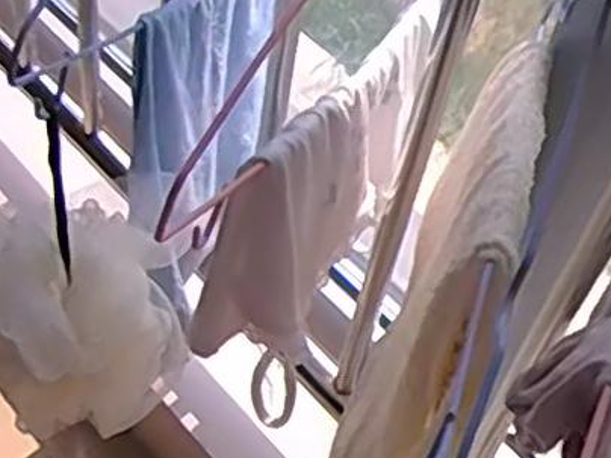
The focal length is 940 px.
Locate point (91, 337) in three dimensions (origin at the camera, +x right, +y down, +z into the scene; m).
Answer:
(-0.124, 0.063, 0.544)

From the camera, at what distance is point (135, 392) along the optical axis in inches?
23.05

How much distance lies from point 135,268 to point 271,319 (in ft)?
0.33

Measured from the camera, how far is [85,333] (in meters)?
0.54

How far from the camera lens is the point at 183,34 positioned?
573 mm

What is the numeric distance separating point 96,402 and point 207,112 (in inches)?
8.48

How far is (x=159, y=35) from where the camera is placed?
21.34 inches

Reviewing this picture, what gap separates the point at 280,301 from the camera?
512 mm

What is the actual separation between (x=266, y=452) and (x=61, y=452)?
260 mm

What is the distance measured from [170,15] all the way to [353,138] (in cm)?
12.9

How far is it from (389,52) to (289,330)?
190mm

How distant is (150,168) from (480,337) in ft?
0.78

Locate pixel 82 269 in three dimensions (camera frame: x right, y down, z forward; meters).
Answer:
(-0.133, 0.024, 0.558)

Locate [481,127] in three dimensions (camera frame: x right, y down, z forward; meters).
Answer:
(0.108, -0.062, 0.579)

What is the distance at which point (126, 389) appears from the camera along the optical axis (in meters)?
0.58

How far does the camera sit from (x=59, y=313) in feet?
1.73

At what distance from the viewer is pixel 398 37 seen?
0.62 m

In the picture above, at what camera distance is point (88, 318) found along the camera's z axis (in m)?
0.55
